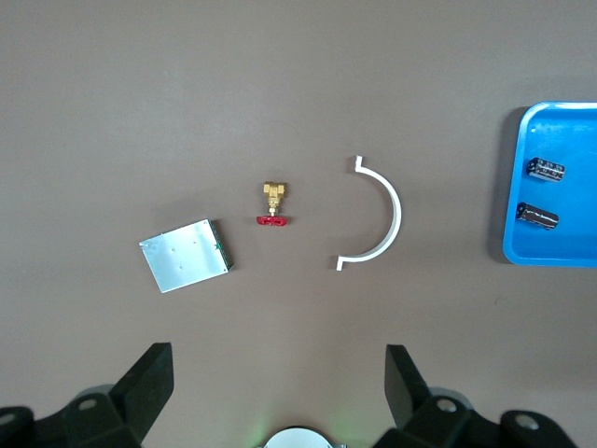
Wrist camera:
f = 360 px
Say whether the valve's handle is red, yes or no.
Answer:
Yes, it's red.
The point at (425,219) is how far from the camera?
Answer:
0.629 m
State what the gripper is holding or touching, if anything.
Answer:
The gripper isn't holding or touching anything.
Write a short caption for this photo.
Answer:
Assorted hardware parts and a blue tray are spread across a plain grey surface.
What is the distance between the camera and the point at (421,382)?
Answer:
0.120 m
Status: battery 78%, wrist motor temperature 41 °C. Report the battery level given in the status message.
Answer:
78%
